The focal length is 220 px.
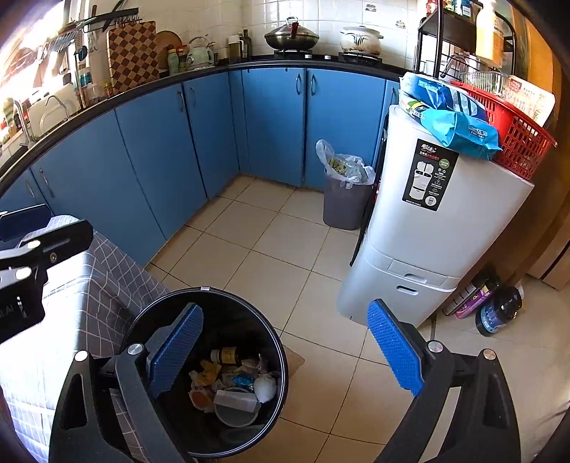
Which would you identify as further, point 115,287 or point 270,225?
point 270,225

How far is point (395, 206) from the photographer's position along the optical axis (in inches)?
16.30

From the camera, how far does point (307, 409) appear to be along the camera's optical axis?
0.56m

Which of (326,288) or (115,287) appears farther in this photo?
(326,288)

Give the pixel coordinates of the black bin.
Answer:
(281, 364)

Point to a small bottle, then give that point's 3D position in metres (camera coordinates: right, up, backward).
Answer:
[226, 355], at (-0.119, -0.230, -0.388)

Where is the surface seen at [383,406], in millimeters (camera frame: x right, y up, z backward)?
(342, -573, -538)

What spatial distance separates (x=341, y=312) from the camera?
0.81m

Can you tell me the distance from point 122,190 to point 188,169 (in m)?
0.39

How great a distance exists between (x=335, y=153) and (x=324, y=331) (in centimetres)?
87.0

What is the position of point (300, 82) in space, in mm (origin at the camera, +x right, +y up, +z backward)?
(75, 776, -857)

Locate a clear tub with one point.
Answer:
(235, 409)

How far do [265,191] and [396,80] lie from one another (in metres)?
1.00

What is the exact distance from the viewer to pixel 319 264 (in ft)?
3.20

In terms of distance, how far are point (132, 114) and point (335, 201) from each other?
979 mm

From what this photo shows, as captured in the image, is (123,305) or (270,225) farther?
(270,225)

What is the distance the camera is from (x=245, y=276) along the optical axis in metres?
0.93

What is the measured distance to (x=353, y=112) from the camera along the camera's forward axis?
886 millimetres

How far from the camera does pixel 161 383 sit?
0.06m

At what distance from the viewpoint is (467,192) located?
294 millimetres
